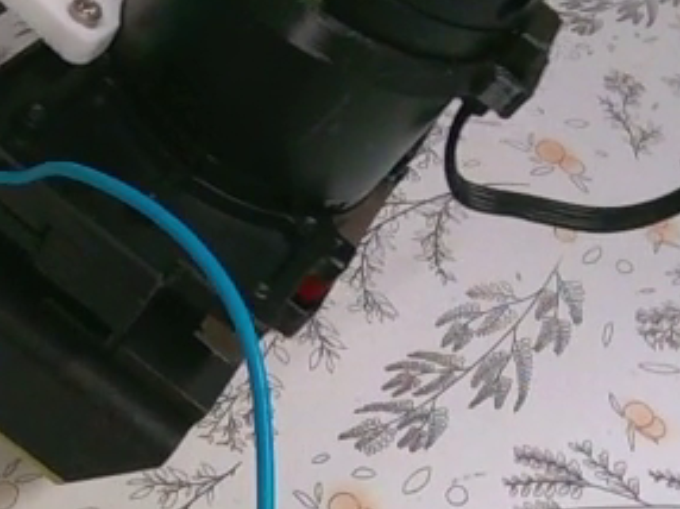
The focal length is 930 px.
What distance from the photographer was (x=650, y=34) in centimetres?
43.4

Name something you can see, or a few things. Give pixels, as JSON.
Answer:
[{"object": "thin blue cable", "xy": [257, 417]}]

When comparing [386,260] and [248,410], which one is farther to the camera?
[386,260]

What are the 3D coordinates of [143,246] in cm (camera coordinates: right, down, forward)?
(-3.0, -0.1, 14.1)

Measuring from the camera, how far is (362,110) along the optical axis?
139 mm

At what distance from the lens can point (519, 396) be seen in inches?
10.99

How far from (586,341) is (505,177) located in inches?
2.91

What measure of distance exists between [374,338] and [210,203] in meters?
0.138

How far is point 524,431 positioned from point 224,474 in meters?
0.089

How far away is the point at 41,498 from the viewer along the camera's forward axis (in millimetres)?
221

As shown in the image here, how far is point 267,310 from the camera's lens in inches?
5.96

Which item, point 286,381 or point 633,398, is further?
point 633,398

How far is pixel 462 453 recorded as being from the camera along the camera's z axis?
0.855 feet

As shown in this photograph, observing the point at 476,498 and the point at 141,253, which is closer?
the point at 141,253

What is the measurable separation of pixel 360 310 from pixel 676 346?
0.343 ft

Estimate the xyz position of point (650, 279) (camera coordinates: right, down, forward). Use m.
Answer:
(0.105, 0.009, 0.326)

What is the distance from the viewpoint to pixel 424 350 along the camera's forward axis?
28.2 centimetres

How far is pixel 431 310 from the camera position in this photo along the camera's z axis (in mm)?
293
